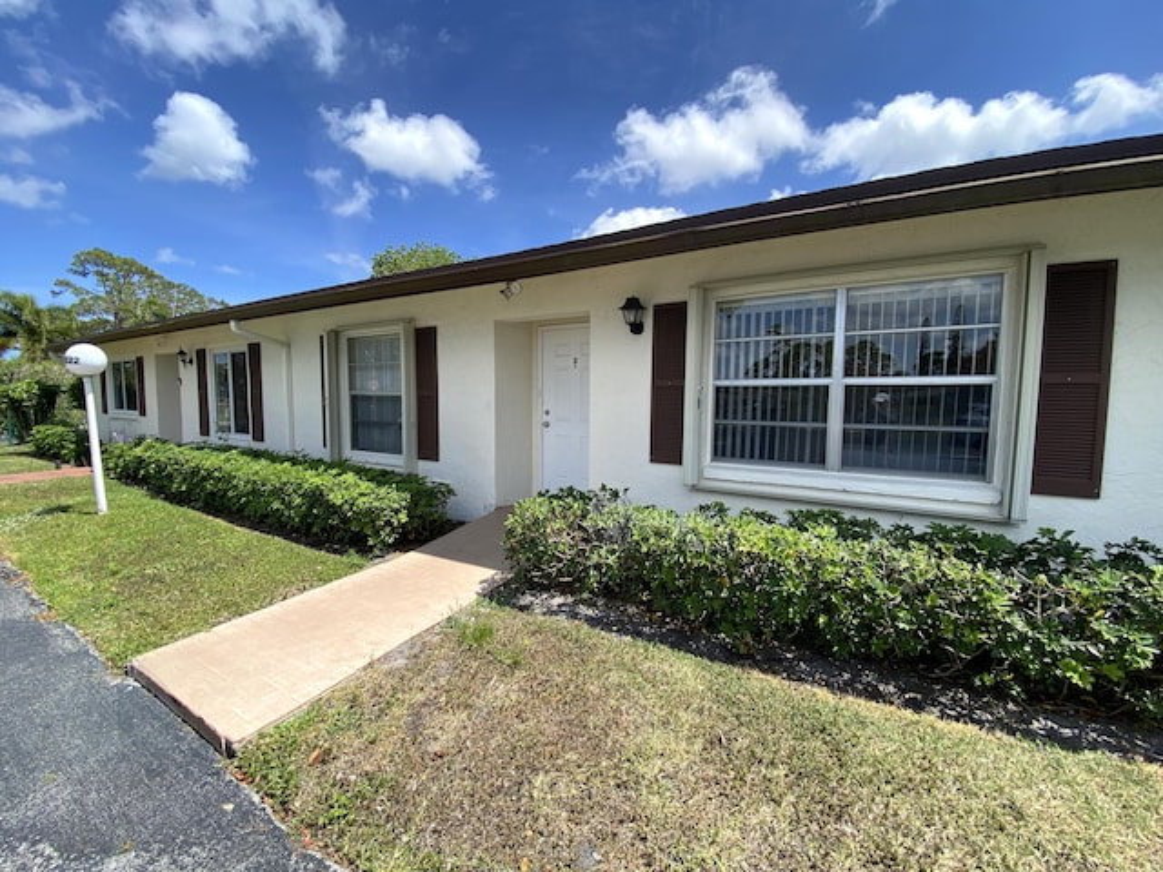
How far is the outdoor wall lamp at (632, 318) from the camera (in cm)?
460.9
